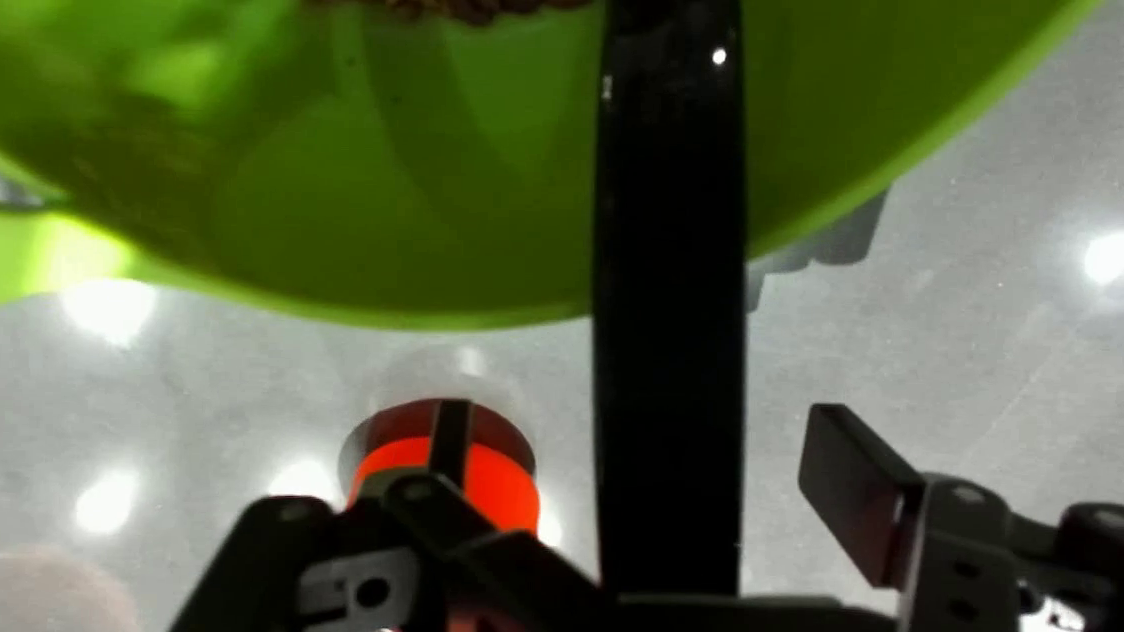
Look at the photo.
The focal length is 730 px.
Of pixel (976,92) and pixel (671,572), pixel (671,572) is higher.
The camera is 18.6 cm above the table.
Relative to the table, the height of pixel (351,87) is 2.3 cm.
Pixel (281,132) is 3.9 cm above the table.
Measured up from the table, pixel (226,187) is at 6.0 cm.
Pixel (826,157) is 7.7 cm above the table.
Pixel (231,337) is 0.0 cm above the table.
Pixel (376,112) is 2.6 cm above the table.
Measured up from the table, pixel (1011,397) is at 0.0 cm.
